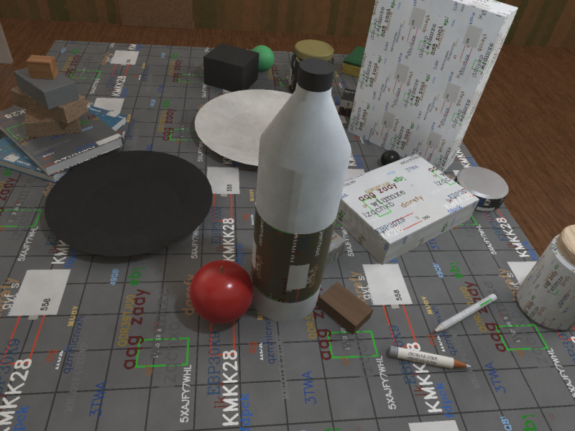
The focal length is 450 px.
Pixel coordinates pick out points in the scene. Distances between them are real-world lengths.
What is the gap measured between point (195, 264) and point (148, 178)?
19.7 cm

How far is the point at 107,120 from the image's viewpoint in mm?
817

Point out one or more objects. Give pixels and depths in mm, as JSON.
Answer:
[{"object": "plate", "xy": [128, 203], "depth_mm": 681}, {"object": "marker", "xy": [425, 358], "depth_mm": 529}, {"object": "book", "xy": [62, 146], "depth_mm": 720}, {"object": "block", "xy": [42, 67], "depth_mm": 684}]

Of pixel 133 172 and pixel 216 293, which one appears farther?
pixel 133 172

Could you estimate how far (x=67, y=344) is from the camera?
0.511 meters

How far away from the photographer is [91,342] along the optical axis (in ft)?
1.692

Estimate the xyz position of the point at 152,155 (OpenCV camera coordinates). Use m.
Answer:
(-0.224, -0.099, 0.751)

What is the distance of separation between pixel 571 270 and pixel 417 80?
0.384m

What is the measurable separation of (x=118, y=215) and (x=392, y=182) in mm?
417

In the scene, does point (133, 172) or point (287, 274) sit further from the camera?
point (133, 172)

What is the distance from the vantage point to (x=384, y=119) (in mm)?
830

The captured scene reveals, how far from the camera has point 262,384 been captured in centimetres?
49.8

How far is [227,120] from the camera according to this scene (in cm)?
87.4

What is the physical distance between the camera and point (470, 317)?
0.592 meters

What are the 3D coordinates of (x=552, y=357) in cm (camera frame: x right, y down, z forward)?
(32.6, 17.5, 55.9)

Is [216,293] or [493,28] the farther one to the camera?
[493,28]

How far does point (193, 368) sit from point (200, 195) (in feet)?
0.914

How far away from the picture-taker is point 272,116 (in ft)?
2.962
